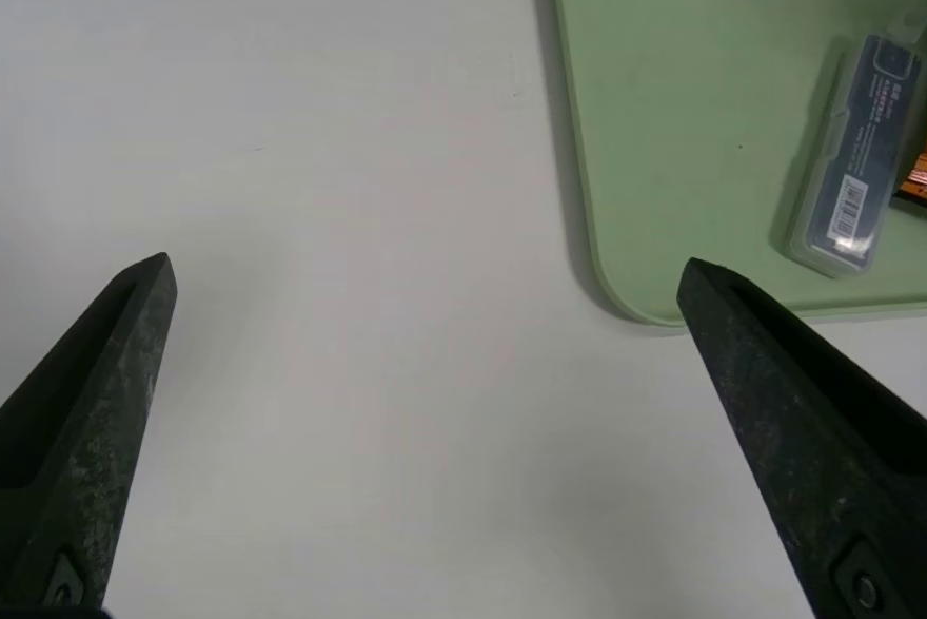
### Judging by the image, how wide do you think the grey case is?
About 3.8 centimeters

